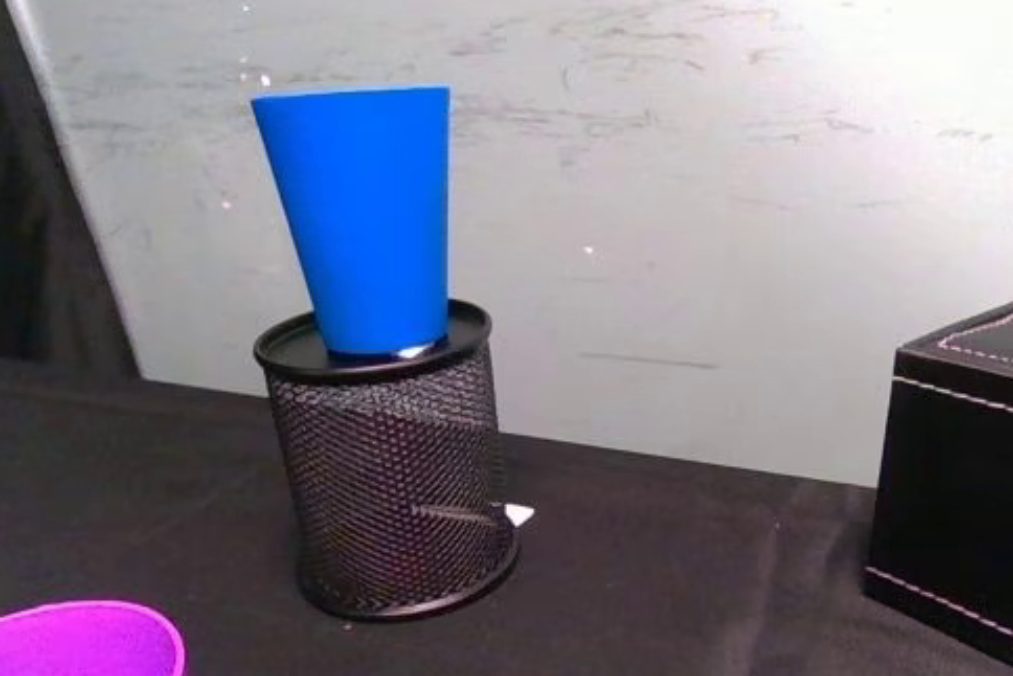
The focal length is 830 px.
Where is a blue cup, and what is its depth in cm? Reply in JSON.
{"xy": [358, 158], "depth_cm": 24.5}
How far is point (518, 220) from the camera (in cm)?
70.4
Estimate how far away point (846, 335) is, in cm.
61.9
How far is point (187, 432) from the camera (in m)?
0.482
